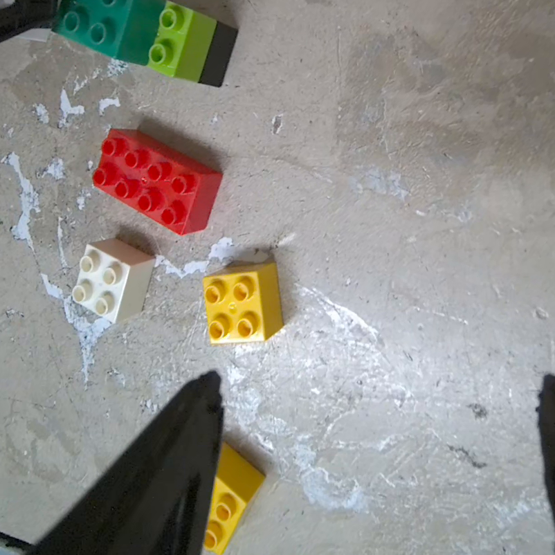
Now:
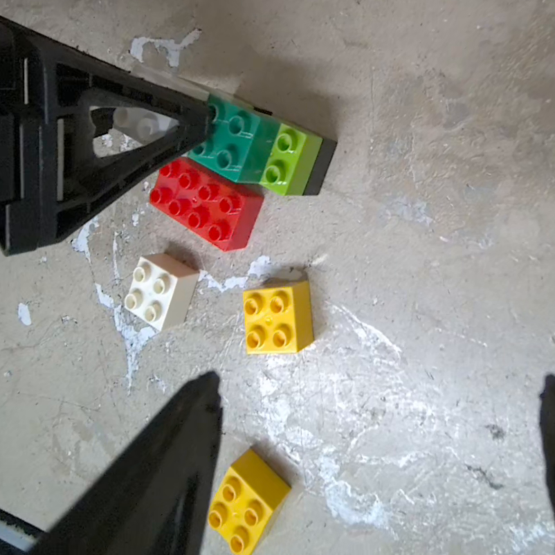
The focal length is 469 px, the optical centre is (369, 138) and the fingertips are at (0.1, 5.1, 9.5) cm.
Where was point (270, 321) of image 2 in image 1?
[234, 308]
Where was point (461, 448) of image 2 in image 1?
[442, 428]
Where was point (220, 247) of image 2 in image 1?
[176, 230]
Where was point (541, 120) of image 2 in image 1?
[523, 81]
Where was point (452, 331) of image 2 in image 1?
[431, 309]
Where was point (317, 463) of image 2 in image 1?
[292, 450]
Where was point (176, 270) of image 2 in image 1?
[128, 257]
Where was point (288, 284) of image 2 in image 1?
[253, 268]
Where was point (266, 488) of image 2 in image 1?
[238, 479]
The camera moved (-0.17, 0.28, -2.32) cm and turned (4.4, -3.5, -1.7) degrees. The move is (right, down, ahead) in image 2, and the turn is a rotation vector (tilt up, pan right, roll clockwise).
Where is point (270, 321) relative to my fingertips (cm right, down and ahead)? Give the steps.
Match in image 1: (234, 308)
Lens distortion: small, but non-square pixels can throw off triangulation
Estimated depth ≈ 25.1 cm
Right of the camera ≈ -5.3 cm
Down from the camera ≈ 9.1 cm
Offset = (right, down, depth) - fingertips = (-5.3, 9.1, 25.1) - (0.1, 5.1, 9.5) = (-5.4, 4.0, 15.6) cm
If I closed now, would that point be between the fingertips? no
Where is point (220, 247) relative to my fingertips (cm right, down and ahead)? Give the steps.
Match in image 1: (176, 230)
Lens distortion: small
Without the rotation = (176, 230) rotated by (-4.4, 3.5, 1.7) degrees = (203, 260)
Parallax in x = 203 - 220 = -17 px
Pixels from centre = 203 - 369 = -166 px
Depth = (focal length × move right - pixels from centre × move ahead) / parallax = (469 × (-0.17) - (-166) × (-2.32)) / (-17) = (-79.73 - 385.12) / (-17) = -464.85 / (-17) = 27.3 cm
Right of the camera ≈ -8.7 cm
Down from the camera ≈ 6.0 cm
Offset = (right, down, depth) - fingertips = (-8.7, 6.0, 27.3) - (0.1, 5.1, 9.5) = (-8.8, 0.9, 17.8) cm
If I closed now, would that point be between the fingertips? no
